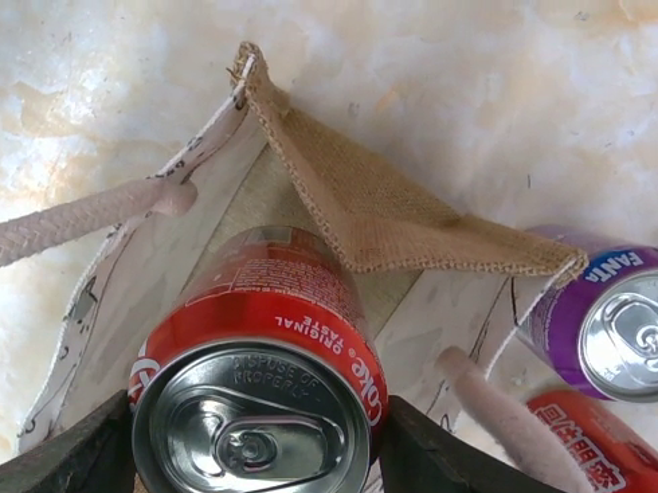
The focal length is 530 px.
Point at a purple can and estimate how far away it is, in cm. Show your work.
Position in the image: (621, 329)
Endpoints: (614, 249), (614, 399)
Span in pixels = 399 - 249 = 150 px
True span ≈ 5.9 cm
Distance from the camera = focal length × true span / span in pixels = 530 × 5.9 / 150 = 20.8 cm
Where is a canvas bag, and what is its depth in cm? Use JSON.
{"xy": [387, 227], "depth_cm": 20.9}
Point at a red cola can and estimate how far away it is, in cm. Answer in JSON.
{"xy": [253, 423], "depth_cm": 11.4}
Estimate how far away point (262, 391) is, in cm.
11.3
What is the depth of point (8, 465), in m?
0.092
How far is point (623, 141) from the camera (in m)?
0.279
